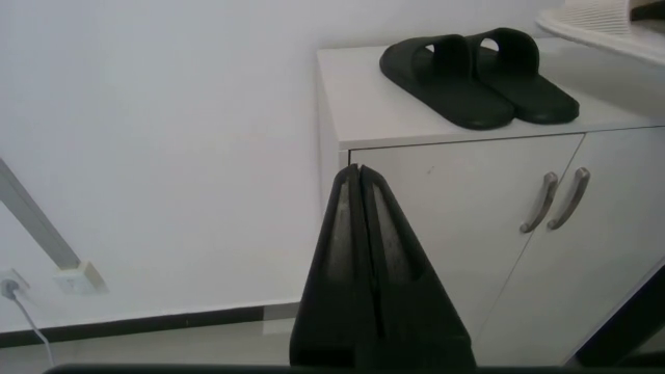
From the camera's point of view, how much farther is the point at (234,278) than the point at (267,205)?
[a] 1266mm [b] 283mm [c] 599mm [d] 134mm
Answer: d
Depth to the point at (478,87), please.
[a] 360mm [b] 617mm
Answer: a
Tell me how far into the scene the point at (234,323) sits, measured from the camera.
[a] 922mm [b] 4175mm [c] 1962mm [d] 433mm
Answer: a
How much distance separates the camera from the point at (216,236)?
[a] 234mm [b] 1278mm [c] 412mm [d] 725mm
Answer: d
